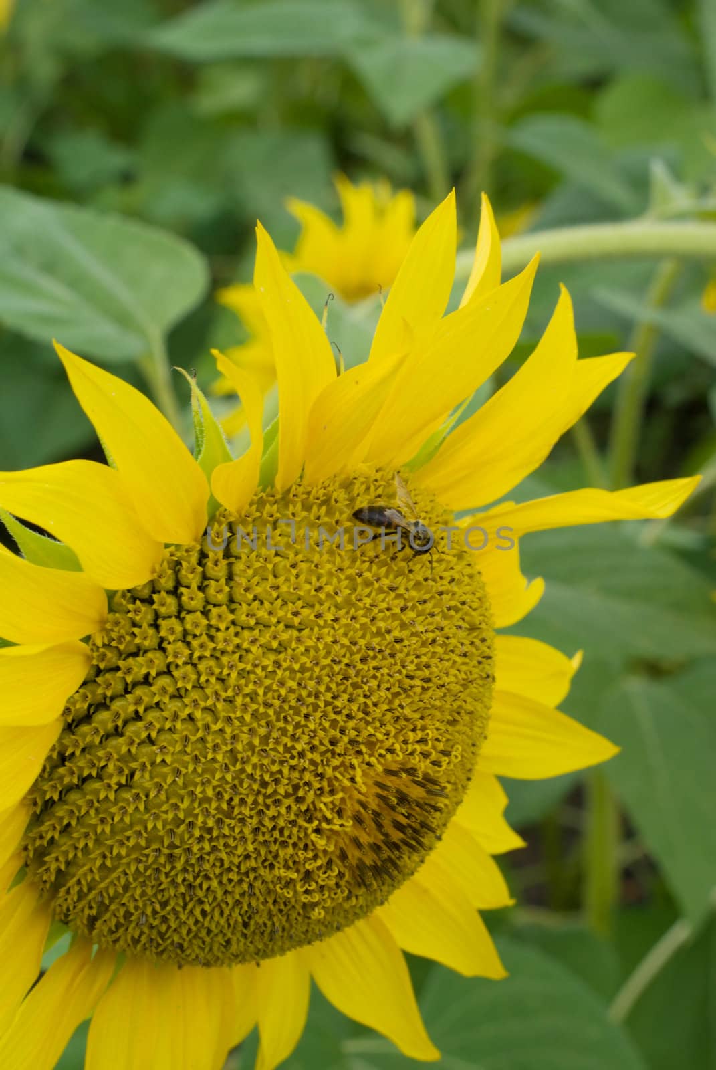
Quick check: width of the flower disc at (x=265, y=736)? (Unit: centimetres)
9.5 cm
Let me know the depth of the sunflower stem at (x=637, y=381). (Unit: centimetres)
43.5 cm
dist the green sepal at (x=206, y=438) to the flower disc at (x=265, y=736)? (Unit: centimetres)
5.2 cm
